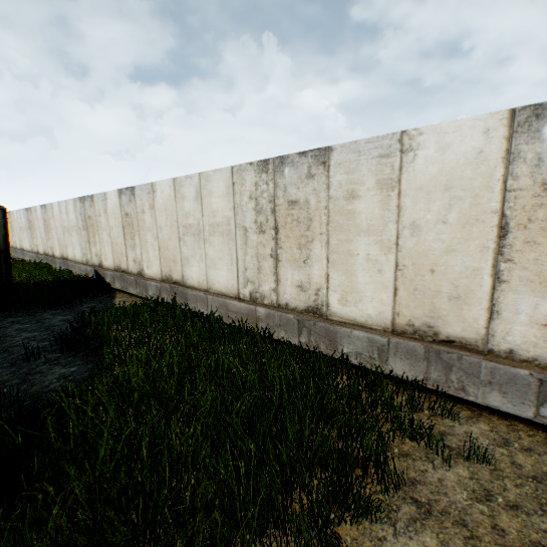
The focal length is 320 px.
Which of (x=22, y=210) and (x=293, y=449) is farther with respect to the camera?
(x=22, y=210)

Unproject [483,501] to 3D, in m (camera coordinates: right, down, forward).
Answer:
(1.99, 2.16, 2.94)

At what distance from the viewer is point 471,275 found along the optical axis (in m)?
4.16

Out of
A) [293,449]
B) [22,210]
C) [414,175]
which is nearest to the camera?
[293,449]

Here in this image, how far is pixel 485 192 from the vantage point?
156 inches

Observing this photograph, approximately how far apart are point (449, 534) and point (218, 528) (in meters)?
1.96

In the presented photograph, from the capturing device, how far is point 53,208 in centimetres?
1696

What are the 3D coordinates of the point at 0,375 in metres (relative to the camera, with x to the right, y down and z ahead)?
(-4.98, 1.88, 5.77)

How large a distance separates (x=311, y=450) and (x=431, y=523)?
1193mm

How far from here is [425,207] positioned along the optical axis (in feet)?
14.6

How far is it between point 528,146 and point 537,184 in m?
0.43

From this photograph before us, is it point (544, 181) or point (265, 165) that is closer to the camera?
point (544, 181)

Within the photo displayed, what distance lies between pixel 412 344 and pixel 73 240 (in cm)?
1603

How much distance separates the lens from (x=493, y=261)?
3.98 meters

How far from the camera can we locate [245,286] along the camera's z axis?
728 cm

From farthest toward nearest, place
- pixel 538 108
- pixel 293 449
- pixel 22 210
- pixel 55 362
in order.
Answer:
pixel 22 210, pixel 55 362, pixel 538 108, pixel 293 449

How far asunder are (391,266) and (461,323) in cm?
122

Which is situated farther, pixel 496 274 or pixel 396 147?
pixel 396 147

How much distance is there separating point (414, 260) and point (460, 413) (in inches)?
86.2

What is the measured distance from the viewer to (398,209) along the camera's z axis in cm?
470

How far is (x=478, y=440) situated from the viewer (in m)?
3.77

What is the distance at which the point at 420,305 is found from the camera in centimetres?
466

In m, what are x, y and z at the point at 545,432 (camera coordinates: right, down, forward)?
(3.37, 1.97, 3.89)
